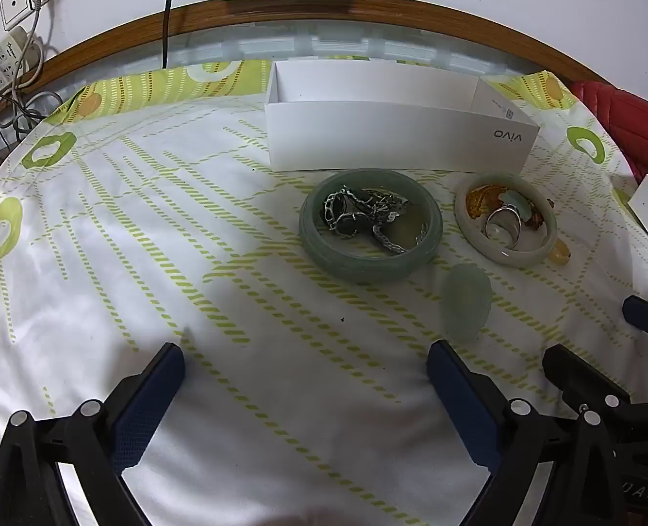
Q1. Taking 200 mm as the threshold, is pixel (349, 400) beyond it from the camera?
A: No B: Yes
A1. A

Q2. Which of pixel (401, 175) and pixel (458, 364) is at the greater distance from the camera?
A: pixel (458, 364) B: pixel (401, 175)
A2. B

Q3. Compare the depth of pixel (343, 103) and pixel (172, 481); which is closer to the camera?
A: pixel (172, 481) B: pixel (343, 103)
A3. A

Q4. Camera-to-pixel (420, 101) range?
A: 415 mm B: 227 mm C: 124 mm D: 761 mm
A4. B

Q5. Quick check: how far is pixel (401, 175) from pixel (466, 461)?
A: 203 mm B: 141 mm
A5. B

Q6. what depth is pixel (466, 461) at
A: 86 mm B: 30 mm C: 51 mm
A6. A

